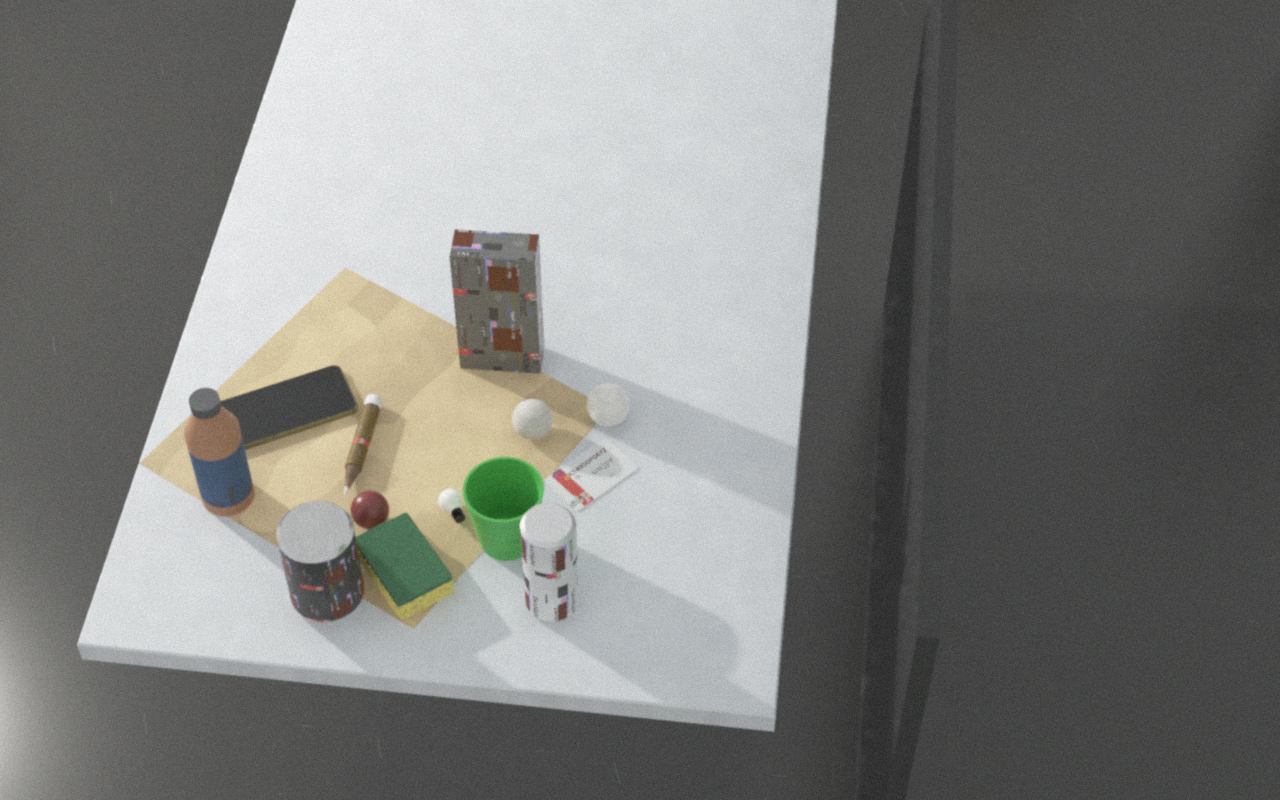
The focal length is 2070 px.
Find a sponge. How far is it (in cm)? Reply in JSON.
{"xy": [404, 566], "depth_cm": 204.8}
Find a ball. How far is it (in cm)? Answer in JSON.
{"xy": [608, 404], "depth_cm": 216.7}
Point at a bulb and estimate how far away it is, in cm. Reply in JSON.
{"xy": [452, 504], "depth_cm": 210.9}
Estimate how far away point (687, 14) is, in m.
2.623
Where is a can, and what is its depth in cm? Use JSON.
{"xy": [550, 561], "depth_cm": 195.8}
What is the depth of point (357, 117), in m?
2.500
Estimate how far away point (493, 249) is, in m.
2.116
